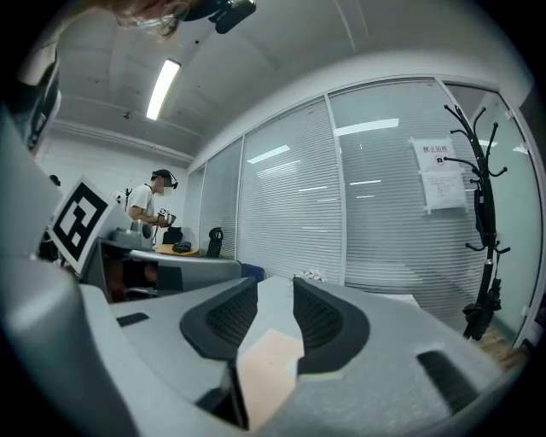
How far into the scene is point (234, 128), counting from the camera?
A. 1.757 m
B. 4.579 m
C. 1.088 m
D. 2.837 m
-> A
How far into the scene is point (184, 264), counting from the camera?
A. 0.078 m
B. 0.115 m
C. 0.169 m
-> A
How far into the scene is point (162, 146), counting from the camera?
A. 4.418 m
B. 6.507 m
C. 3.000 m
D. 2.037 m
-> D
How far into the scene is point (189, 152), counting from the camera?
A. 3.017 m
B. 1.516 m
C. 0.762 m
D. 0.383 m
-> A
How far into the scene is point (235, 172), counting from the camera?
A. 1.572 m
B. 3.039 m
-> A
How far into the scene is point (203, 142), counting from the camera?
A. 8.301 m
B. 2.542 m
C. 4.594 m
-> B
